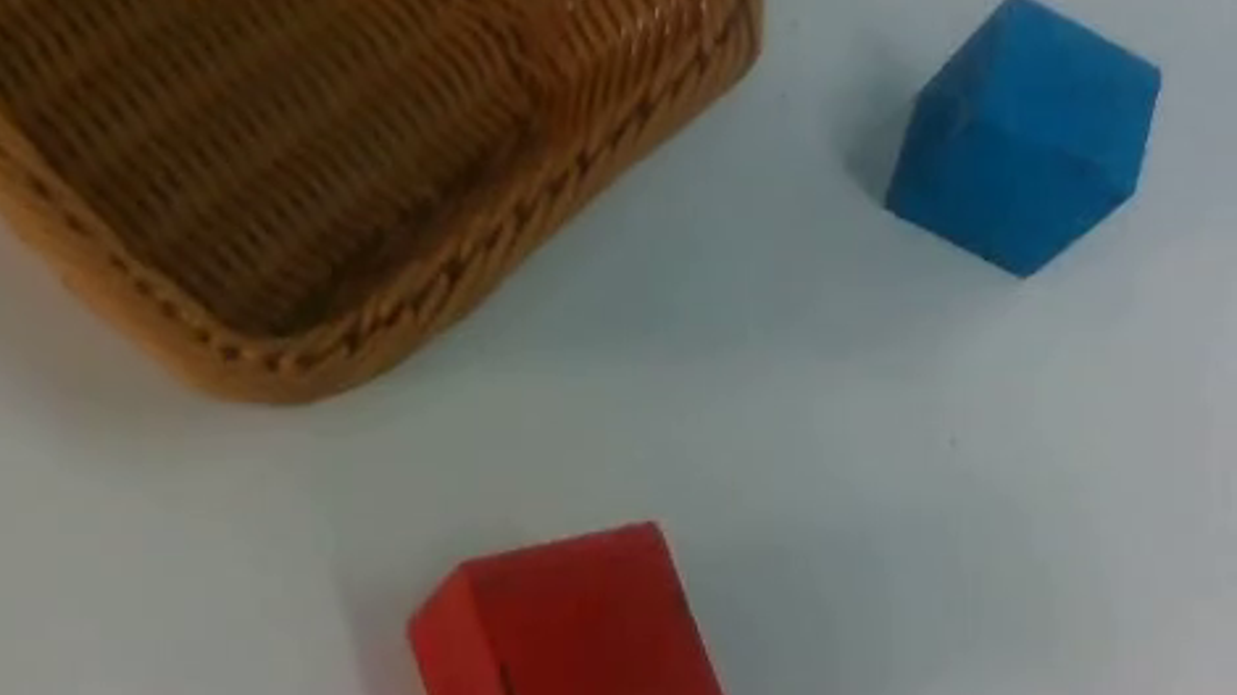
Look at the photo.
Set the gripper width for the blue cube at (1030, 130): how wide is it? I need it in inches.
2.6 inches

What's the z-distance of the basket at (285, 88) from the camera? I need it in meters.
0.421 meters

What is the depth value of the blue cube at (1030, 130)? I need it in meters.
0.435 meters

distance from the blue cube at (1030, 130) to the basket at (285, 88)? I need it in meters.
0.199 meters

